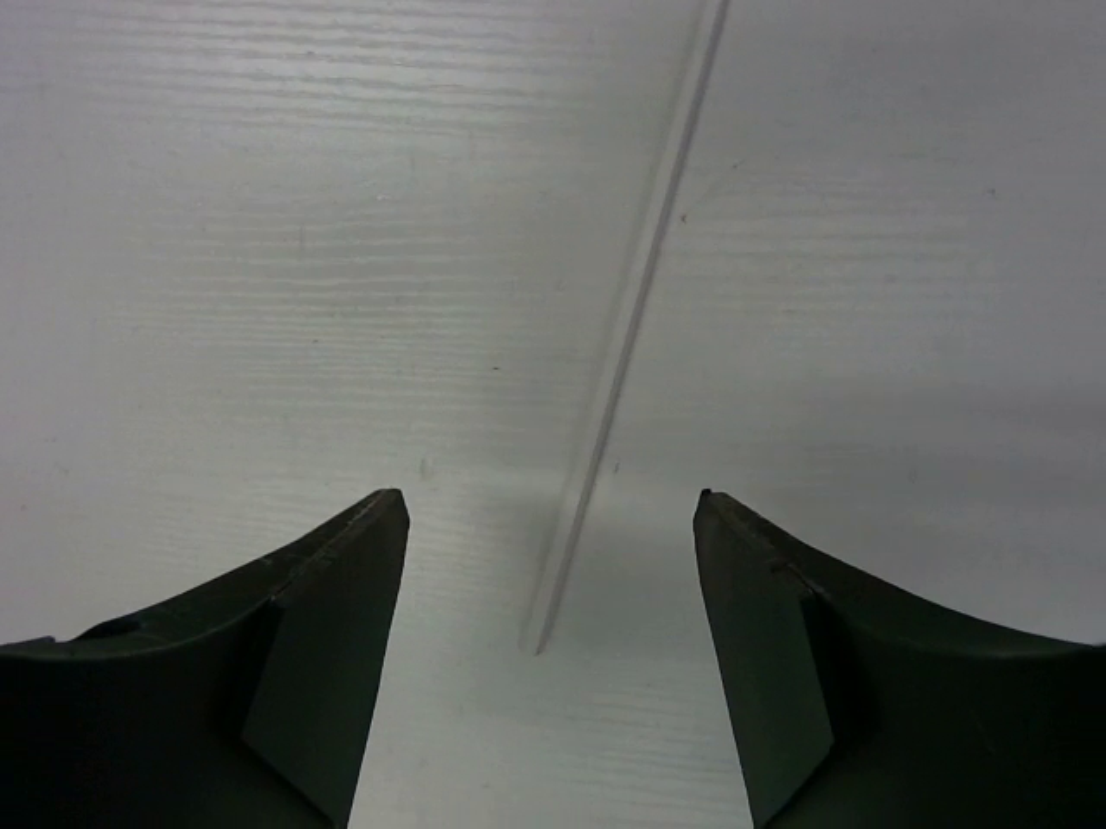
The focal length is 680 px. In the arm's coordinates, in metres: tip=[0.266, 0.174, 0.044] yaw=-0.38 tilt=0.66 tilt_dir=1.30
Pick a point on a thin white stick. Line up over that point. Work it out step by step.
Thin white stick: pixel (635, 285)
Spot straight below the gripper: (561, 457)
Offset right in the image ≈ 0.019 m
Offset up in the image ≈ 0.046 m
Image right, in the arm's axes = (cos(yaw), sin(yaw)) = (cos(-0.38), sin(-0.38)) = (0.929, -0.371)
Image up, in the arm's axes = (-sin(yaw), cos(yaw)) = (0.371, 0.929)
Move = offset right * image right + offset up * image up = 0.019 * (0.929, -0.371) + 0.046 * (0.371, 0.929) = (0.035, 0.036) m
Goal = tip + move = (0.266, 0.174) + (0.035, 0.036) = (0.301, 0.210) m
Length of the move = sqrt(0.035^2 + 0.036^2) = 0.050 m
Lined up already (within 0.02 m)? 0.050 >= 0.02, so no
